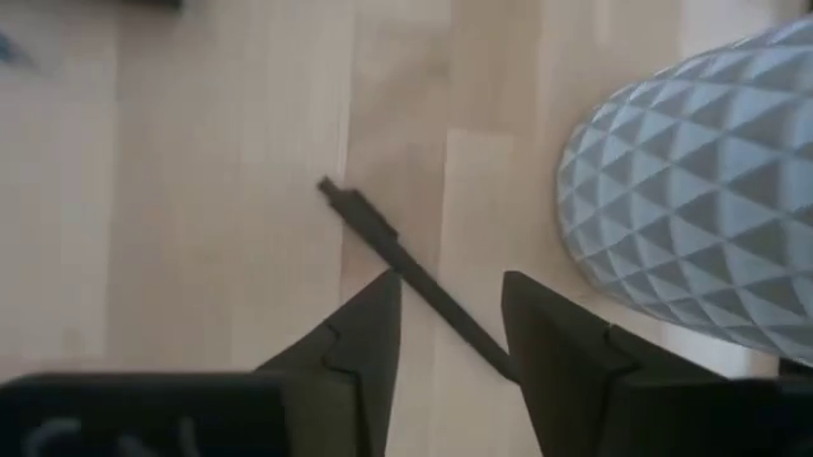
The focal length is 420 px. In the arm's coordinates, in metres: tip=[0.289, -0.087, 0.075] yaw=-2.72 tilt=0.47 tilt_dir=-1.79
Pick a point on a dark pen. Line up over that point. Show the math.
Dark pen: at (413, 276)
Where the gripper would land: (373, 272)
Offset right in the picture ≈ 0.018 m
Offset up in the picture ≈ -0.001 m
Picture right, in the arm's axes = (cos(yaw), sin(yaw)) = (cos(-2.72), sin(-2.72)) = (-0.912, -0.409)
Picture up, in the arm's axes = (-sin(yaw), cos(yaw)) = (0.409, -0.912)
Move = offset right × picture right + offset up × picture up = 0.018 × (-0.912, -0.409) + (-0.001) × (0.409, -0.912) = (-0.017, -0.006) m
New position = tip + move = (0.289, -0.087) + (-0.017, -0.006) = (0.272, -0.093) m
Length of the move = √((-0.017)² + (-0.006)²) = 0.018 m
Lined up to begin with (within 0.02 m)? 0.018 < 0.02, so yes
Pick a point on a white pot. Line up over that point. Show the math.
White pot: at (694, 202)
Where the gripper would land: (373, 272)
Offset right in the picture ≈ 0.099 m
Offset up in the picture ≈ 0.029 m
Picture right, in the arm's axes = (cos(yaw), sin(yaw)) = (cos(-2.72), sin(-2.72)) = (-0.912, -0.409)
Picture up, in the arm's axes = (-sin(yaw), cos(yaw)) = (0.409, -0.912)
Move = offset right × picture right + offset up × picture up = 0.099 × (-0.912, -0.409) + 0.029 × (0.409, -0.912) = (-0.078, -0.067) m
New position = tip + move = (0.289, -0.087) + (-0.078, -0.067) = (0.211, -0.154) m
Length of the move = √((-0.078)² + (-0.067)²) = 0.103 m
Lined up to begin with (within 0.02 m)? 0.103 ≥ 0.02, so no
